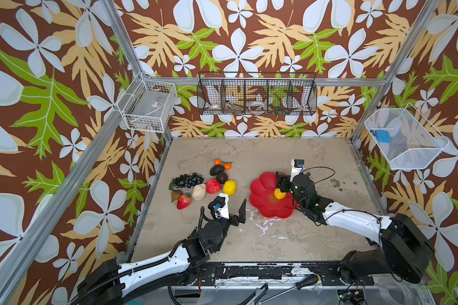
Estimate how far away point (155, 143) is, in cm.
109.4
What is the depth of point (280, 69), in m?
0.91
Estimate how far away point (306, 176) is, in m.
0.66
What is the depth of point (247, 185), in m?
1.00
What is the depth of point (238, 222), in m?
0.71
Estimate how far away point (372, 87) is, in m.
0.99
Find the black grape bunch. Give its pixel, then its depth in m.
(184, 181), 0.974 m
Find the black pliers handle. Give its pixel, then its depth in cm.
(262, 290), 72.0 cm
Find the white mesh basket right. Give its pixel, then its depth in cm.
(414, 144), 79.3 cm
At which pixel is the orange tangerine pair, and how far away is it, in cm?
(227, 165), 105.8 cm
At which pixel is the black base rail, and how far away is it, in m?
(328, 273), 0.757 m
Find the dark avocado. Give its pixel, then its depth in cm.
(214, 169), 102.1 cm
